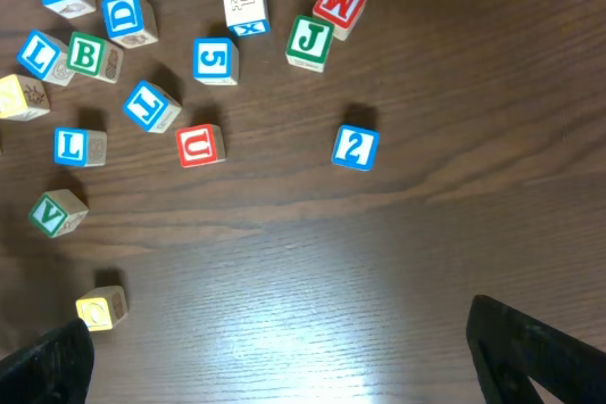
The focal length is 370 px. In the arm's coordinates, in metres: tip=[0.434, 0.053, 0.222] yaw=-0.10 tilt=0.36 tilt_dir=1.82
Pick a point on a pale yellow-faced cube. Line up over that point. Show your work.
Pale yellow-faced cube: pixel (16, 91)
Going straight down, the gripper lands at: (302, 221)
Error right in the image ~ -0.241 m
Error up in the image ~ 0.108 m
Image right, in the arm's axes = (cos(yaw), sin(yaw)) = (cos(-0.10), sin(-0.10)) = (0.995, -0.100)
Image up, in the arm's axes = (-sin(yaw), cos(yaw)) = (0.100, 0.995)
Move = error right * image right + error up * image up = -0.241 * (0.995, -0.100) + 0.108 * (0.100, 0.995) = (-0.229, 0.132) m
Target = tip + move = (0.434, 0.053) + (-0.229, 0.132) = (0.205, 0.185) m
Length of the move = sqrt((-0.229)**2 + 0.132**2) = 0.264 m
Already lined up (within 0.02 m)? 0.264 >= 0.02, so no
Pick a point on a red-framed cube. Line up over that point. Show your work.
Red-framed cube: pixel (200, 147)
Going straight down, the gripper lands at: (302, 221)
Error right in the image ~ -0.079 m
Error up in the image ~ 0.060 m
Image right, in the arm's axes = (cos(yaw), sin(yaw)) = (cos(-0.10), sin(-0.10)) = (0.995, -0.100)
Image up, in the arm's axes = (-sin(yaw), cos(yaw)) = (0.100, 0.995)
Move = error right * image right + error up * image up = -0.079 * (0.995, -0.100) + 0.060 * (0.100, 0.995) = (-0.073, 0.068) m
Target = tip + move = (0.434, 0.053) + (-0.073, 0.068) = (0.361, 0.121) m
Length of the move = sqrt((-0.073)**2 + 0.068**2) = 0.100 m
Already lined up (within 0.02 m)? 0.100 >= 0.02, so no
